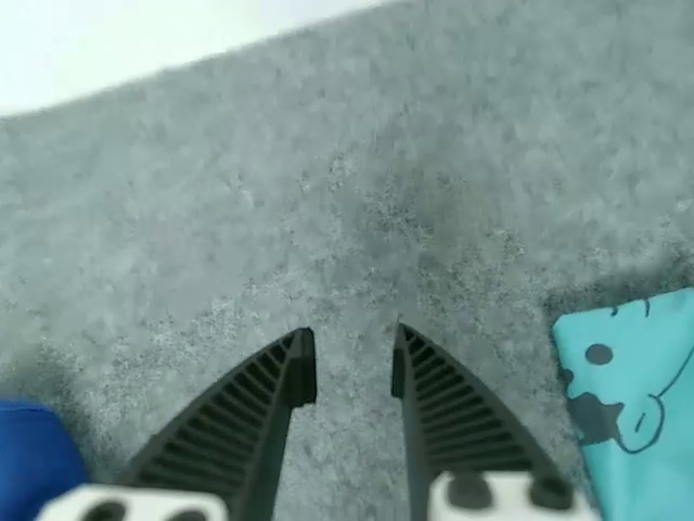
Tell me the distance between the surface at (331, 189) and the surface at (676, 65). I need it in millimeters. 213 mm
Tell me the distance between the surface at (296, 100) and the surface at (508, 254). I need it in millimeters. 151 mm
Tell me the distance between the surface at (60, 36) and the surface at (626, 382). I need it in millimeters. 339 mm
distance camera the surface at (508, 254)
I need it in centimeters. 26.0 cm
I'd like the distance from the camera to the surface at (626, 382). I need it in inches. 8.6 in
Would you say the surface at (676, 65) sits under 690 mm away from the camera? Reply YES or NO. YES
